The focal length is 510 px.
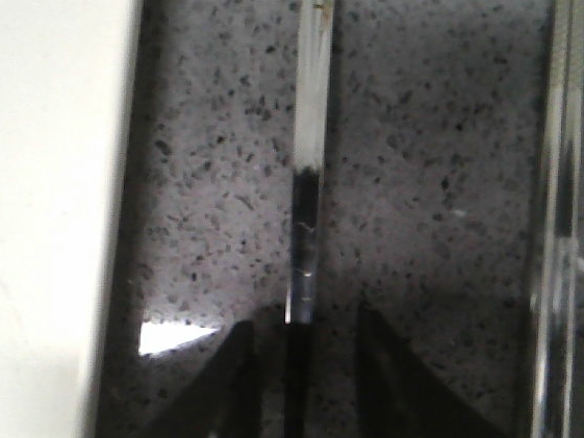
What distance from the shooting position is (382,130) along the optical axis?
0.414 ft

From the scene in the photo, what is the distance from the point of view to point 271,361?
12.7 centimetres

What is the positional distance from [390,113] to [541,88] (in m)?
0.037

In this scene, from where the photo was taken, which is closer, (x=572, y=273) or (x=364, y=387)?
(x=364, y=387)

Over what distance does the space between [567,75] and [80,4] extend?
120 millimetres

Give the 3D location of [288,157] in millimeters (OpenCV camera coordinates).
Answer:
(-1, -15, 127)

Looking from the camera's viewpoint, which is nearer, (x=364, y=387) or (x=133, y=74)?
(x=364, y=387)

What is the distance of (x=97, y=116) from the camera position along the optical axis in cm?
12.7

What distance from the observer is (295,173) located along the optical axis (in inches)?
4.96

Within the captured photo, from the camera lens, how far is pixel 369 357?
3.73 inches

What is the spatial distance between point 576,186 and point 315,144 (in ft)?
0.207

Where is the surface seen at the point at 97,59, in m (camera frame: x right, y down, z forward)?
(-0.048, -0.039, 0.127)

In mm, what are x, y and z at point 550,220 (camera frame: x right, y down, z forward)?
(62, 0, 123)

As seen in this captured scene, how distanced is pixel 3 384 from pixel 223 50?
99mm

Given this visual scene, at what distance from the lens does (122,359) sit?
128 mm

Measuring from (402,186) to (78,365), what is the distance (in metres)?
0.090

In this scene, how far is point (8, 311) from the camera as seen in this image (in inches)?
5.06

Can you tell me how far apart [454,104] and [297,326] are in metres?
0.067

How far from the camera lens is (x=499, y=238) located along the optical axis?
0.124 metres

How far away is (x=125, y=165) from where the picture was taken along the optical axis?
12.9cm
